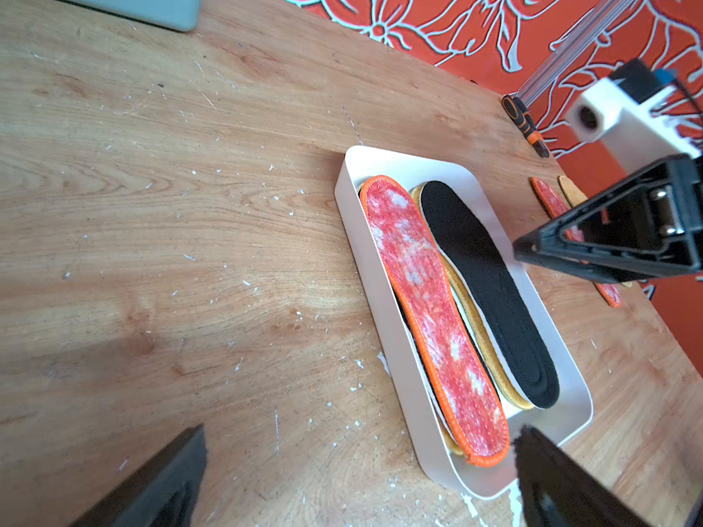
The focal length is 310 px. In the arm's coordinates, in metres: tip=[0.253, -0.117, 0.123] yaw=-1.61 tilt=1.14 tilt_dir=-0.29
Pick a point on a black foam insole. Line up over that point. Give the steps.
Black foam insole: at (463, 239)
Spot straight below the gripper: (266, 464)
Error right in the image ≈ 0.169 m
Error up in the image ≈ 0.194 m
Image right, in the arm's axes = (cos(yaw), sin(yaw)) = (cos(-1.61), sin(-1.61)) = (-0.039, -0.999)
Image up, in the arm's axes = (-sin(yaw), cos(yaw)) = (0.999, -0.039)
Move = error right * image right + error up * image up = 0.169 * (-0.039, -0.999) + 0.194 * (0.999, -0.039) = (0.187, -0.176) m
New position = tip + move = (0.253, -0.117) + (0.187, -0.176) = (0.440, -0.293) m
Distance to move = sqrt(0.187^2 + (-0.176)^2) = 0.257 m
Lined up before moving (within 0.02 m)? 0.257 >= 0.02, so no
